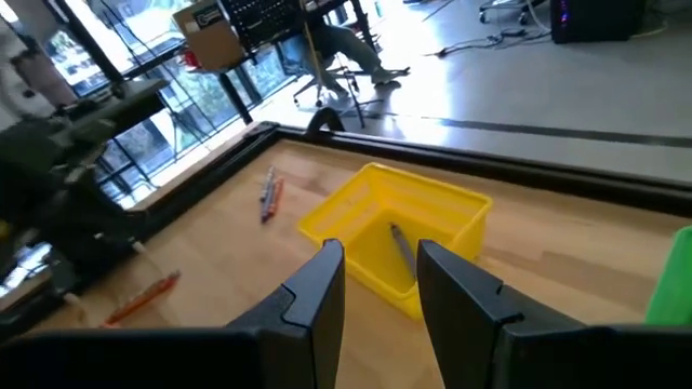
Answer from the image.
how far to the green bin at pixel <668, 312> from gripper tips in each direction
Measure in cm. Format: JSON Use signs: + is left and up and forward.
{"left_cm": -15.4, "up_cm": -6.6, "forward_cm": 5.3}

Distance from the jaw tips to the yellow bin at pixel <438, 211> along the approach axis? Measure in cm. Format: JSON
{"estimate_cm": 21.2}

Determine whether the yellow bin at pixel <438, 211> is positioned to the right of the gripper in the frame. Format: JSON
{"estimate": true}

